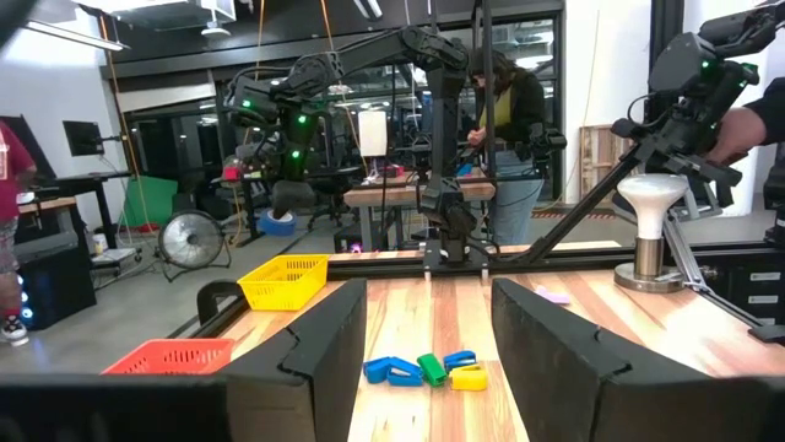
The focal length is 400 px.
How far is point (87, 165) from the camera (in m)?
3.774
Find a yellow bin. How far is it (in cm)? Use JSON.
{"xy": [290, 290], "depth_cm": 65.8}
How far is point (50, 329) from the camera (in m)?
2.741
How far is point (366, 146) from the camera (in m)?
2.292
